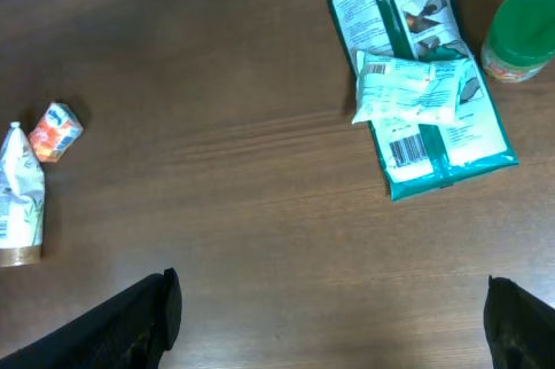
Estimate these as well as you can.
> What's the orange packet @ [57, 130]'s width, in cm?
Looks like 5.4cm.
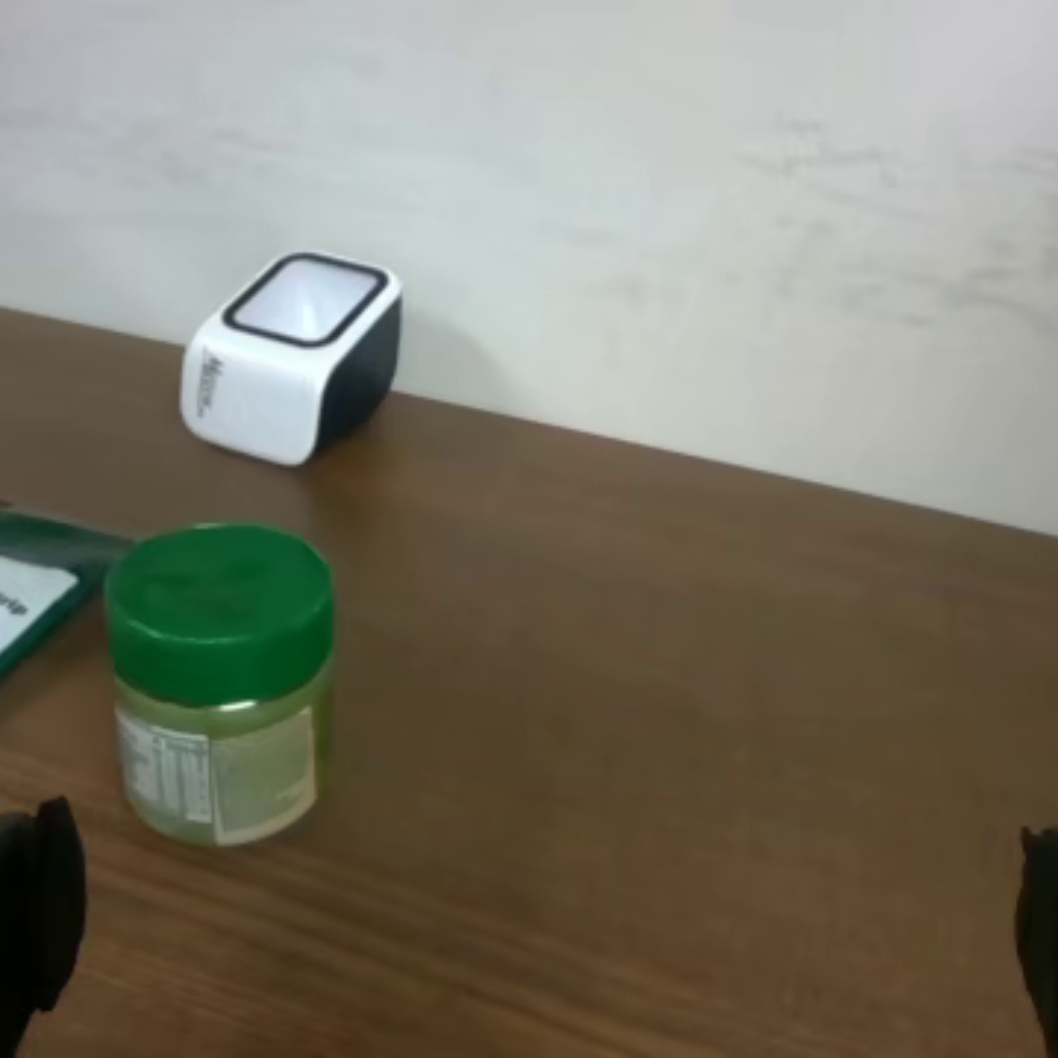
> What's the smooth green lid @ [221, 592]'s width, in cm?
Looks like 6.0cm.
